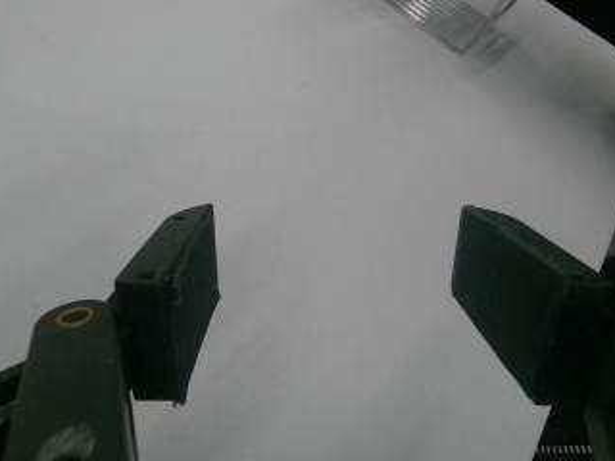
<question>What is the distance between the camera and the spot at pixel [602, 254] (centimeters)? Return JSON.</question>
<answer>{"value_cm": 27.5}</answer>
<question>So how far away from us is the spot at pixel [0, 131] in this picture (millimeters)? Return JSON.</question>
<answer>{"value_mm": 182}</answer>
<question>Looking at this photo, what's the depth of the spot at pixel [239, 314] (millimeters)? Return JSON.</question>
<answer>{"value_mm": 175}</answer>
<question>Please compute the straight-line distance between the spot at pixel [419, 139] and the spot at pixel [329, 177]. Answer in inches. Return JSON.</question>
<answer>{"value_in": 3.2}</answer>
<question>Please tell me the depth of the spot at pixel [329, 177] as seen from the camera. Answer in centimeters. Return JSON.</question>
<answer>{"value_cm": 23.2}</answer>
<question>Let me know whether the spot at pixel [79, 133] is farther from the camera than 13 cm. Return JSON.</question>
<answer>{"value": true}</answer>
